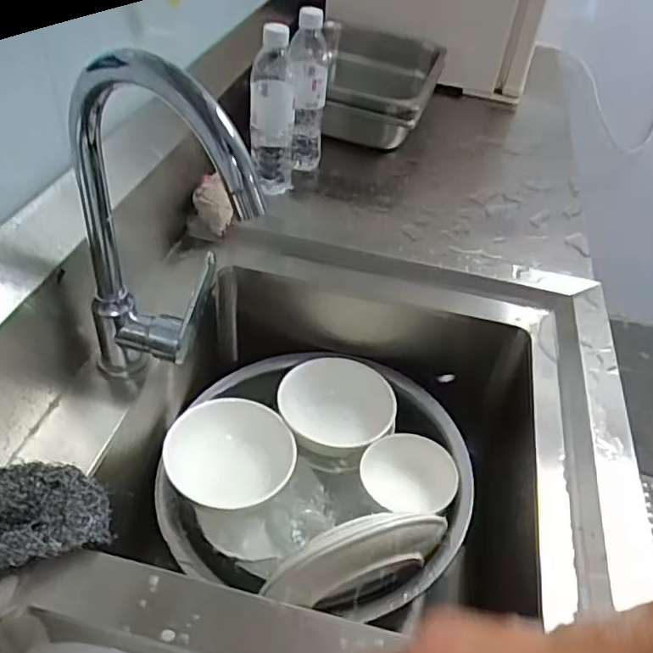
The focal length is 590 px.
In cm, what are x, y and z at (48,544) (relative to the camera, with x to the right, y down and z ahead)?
(-21.1, 16.6, 45.2)

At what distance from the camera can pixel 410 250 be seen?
31.27 inches

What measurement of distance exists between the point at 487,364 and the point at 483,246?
0.550 feet

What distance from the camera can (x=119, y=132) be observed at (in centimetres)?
86.5

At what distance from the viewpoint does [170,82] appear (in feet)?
1.209

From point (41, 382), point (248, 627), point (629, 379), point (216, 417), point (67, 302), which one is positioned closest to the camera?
point (248, 627)

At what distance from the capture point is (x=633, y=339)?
1989 millimetres

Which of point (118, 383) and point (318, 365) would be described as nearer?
point (118, 383)

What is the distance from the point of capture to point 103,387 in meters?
0.628

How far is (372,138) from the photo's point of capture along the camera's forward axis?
101.0cm

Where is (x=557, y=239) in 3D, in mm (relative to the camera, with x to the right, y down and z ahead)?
(343, -129, 882)

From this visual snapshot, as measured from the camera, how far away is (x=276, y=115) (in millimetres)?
825

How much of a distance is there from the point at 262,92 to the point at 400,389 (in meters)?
0.437

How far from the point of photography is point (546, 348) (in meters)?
0.715

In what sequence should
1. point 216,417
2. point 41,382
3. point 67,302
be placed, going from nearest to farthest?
point 67,302, point 41,382, point 216,417

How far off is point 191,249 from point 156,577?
45.1cm

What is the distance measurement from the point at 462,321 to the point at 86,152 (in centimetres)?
48.4

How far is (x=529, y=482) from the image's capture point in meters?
0.895

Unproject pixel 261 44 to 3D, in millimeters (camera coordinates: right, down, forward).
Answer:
(-82, -357, 751)

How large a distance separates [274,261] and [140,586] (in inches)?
17.15

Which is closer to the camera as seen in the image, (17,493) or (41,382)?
(17,493)

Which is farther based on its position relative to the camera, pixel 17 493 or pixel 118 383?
pixel 118 383

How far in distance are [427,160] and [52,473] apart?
74.5 cm
